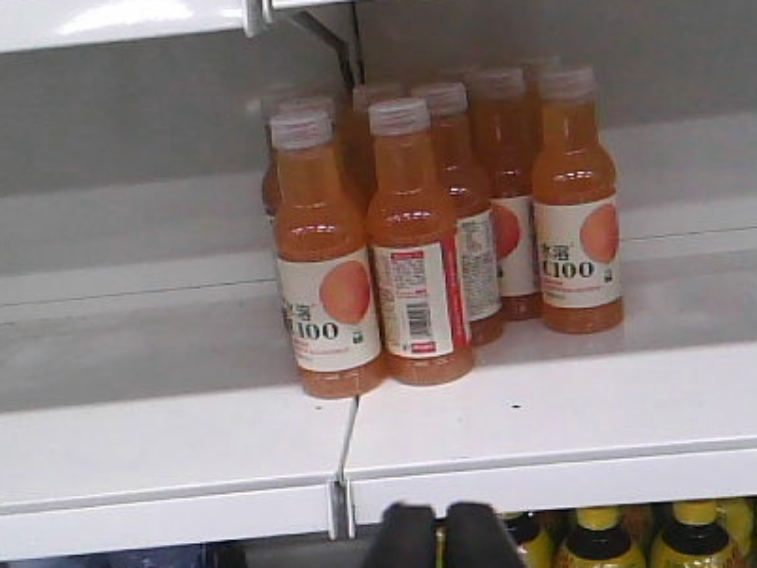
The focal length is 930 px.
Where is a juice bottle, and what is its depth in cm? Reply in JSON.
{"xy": [574, 168], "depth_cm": 68.2}
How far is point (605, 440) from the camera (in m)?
0.57
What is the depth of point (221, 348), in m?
0.78
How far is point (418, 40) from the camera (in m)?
0.81
